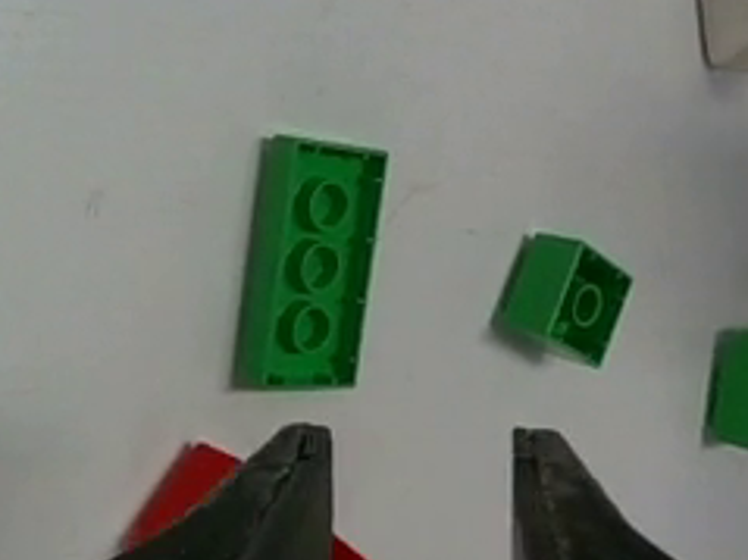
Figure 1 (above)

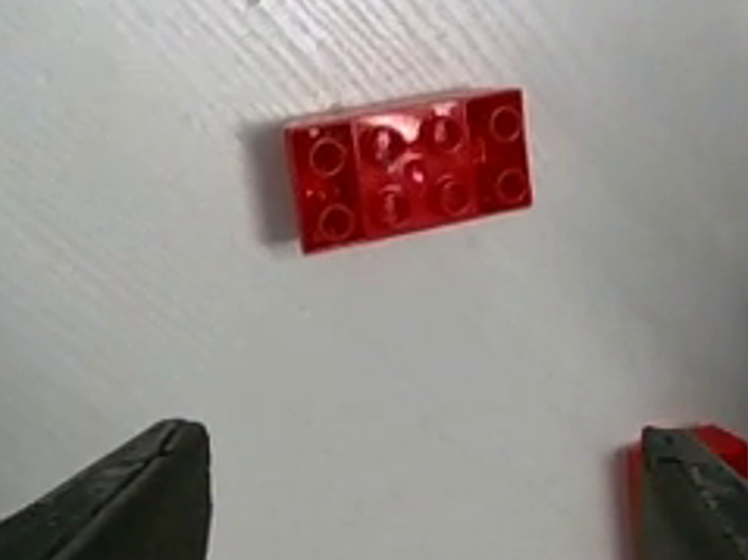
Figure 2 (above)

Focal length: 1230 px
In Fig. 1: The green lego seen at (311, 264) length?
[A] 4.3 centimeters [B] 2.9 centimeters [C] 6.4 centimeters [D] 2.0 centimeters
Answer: [C]
